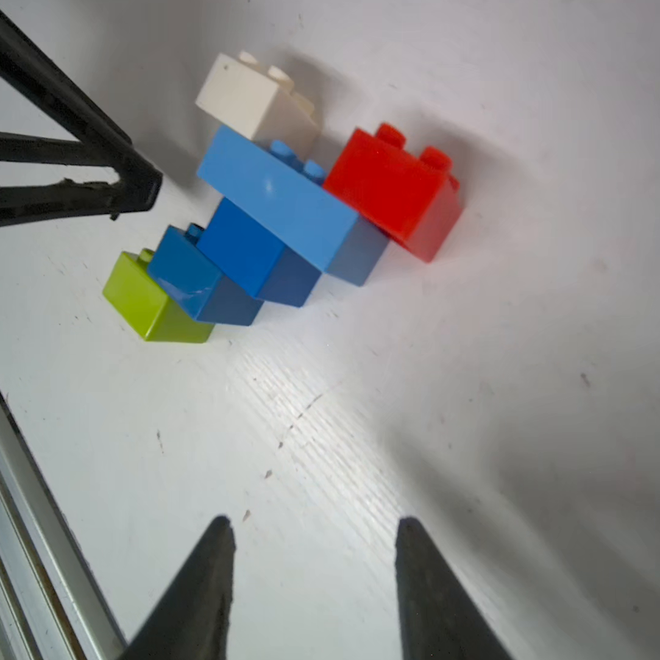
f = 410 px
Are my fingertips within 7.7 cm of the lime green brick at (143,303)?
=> no
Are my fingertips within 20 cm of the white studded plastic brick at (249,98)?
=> yes
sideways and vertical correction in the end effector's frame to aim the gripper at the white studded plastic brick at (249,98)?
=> left 1.9 cm and up 8.5 cm
